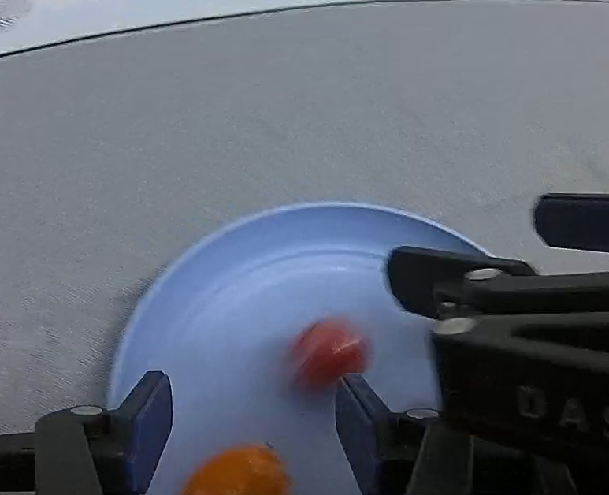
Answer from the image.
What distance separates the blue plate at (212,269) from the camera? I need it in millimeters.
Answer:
252
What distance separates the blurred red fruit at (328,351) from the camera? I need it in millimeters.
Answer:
232
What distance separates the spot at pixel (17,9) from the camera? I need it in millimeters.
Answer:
367
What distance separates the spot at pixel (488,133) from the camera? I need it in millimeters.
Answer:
374
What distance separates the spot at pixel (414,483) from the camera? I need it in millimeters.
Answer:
80
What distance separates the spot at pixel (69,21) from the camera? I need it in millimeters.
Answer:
371
